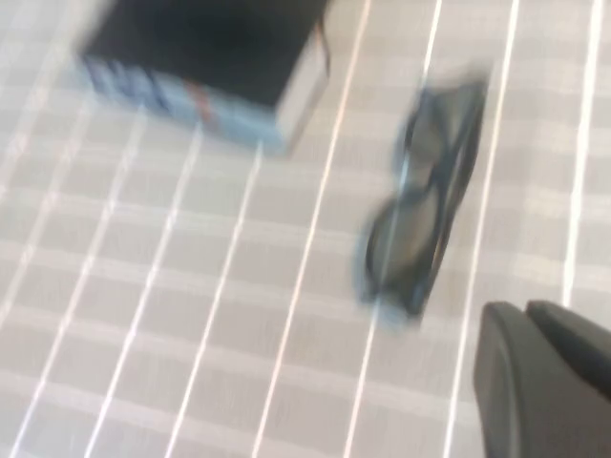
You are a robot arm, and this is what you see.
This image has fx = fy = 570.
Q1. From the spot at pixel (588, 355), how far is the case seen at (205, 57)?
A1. 32.3 cm

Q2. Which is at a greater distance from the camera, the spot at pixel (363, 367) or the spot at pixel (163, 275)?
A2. The spot at pixel (163, 275)

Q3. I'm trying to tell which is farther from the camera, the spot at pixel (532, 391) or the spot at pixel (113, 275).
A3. The spot at pixel (113, 275)

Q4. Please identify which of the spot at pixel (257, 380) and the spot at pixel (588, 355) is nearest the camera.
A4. The spot at pixel (588, 355)

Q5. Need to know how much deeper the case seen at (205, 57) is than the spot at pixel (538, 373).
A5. 28.4 cm

